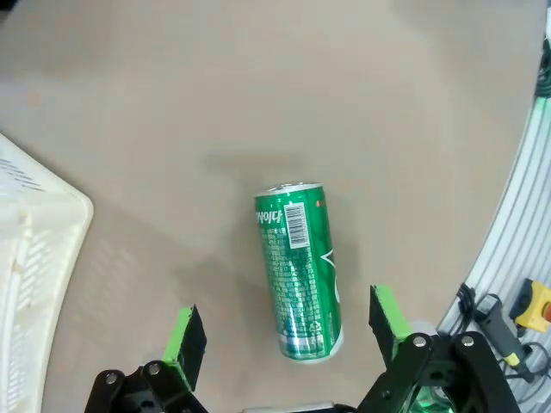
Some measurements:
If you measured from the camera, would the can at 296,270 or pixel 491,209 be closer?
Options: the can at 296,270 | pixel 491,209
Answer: the can at 296,270
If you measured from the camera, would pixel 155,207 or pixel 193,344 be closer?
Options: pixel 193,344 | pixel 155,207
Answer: pixel 193,344
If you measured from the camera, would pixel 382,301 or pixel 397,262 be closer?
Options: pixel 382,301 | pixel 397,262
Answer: pixel 382,301
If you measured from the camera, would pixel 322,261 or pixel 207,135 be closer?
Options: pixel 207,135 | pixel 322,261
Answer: pixel 322,261
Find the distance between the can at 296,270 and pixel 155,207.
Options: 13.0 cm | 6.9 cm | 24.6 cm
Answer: 13.0 cm
